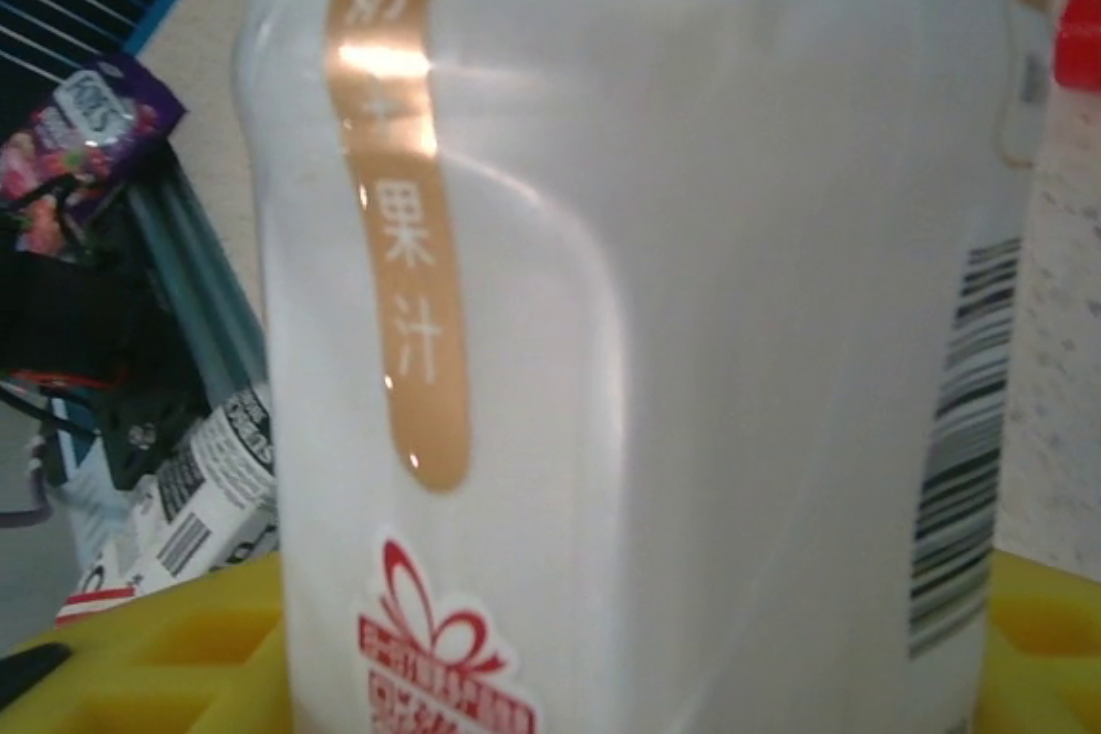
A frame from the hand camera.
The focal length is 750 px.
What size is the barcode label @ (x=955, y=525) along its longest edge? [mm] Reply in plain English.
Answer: The actual length of the barcode label @ (x=955, y=525) is close to 30 mm.
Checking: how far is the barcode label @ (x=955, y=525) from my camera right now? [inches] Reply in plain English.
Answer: In camera coordinates, the barcode label @ (x=955, y=525) has a depth of 2.3 in.
